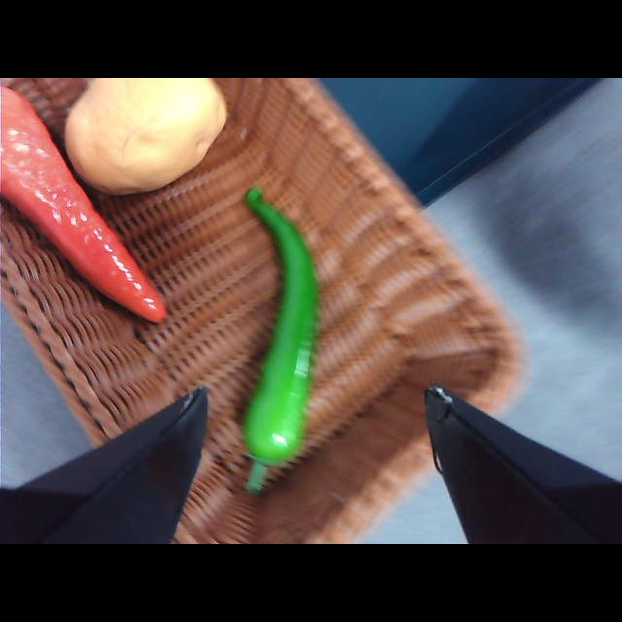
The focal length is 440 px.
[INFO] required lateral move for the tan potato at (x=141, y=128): left
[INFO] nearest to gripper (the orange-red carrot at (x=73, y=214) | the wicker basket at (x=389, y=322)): wicker basket
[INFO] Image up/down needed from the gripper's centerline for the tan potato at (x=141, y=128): up
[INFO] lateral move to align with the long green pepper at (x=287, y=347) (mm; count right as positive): -17
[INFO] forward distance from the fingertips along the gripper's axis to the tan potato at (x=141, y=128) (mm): 140
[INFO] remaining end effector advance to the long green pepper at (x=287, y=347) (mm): 104
